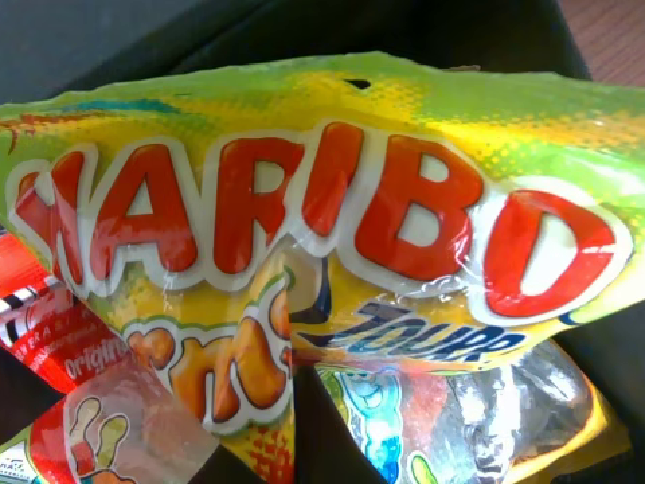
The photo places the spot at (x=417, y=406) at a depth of 12.1 centimetres.
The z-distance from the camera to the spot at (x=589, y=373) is 15.6 centimetres.
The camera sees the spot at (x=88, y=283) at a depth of 7.0 centimetres.
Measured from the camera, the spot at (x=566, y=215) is 7.3 centimetres away.
